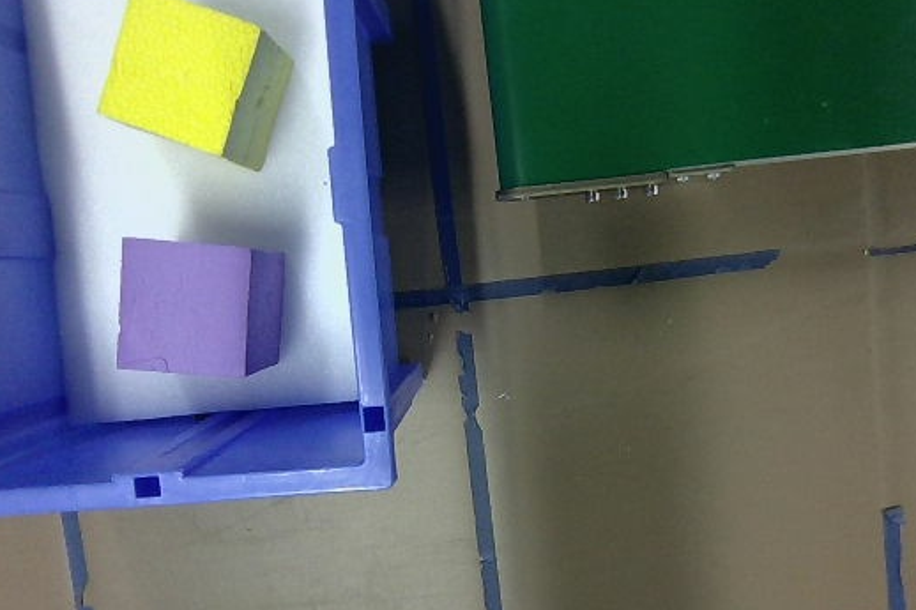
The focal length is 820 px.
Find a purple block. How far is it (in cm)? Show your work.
Location: (198, 305)
Opposite edges: (121, 304), (281, 313)
Apparent size = sqrt((281 - 121)^2 + (313 - 304)^2) = 160 px
Real size: about 7.6 cm
Distance from the camera = focal length * real size / apparent size = 820 * 7.6 / 160 = 39.0 cm
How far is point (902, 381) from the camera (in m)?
0.468
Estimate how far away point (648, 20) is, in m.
0.384
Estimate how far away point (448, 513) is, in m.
0.479
